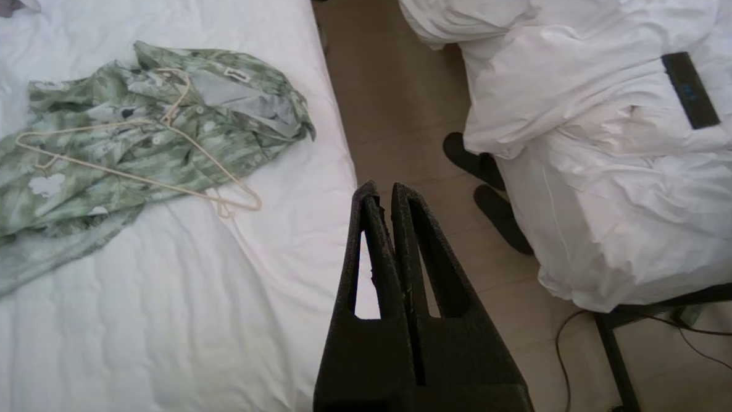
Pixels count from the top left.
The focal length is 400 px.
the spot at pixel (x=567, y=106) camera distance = 0.770 m.
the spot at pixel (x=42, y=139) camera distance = 0.637 m.
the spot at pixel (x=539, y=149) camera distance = 0.864 m.
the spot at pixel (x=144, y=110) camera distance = 0.677 m.
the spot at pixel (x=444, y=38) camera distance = 1.104 m.
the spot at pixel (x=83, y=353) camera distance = 0.580 m.
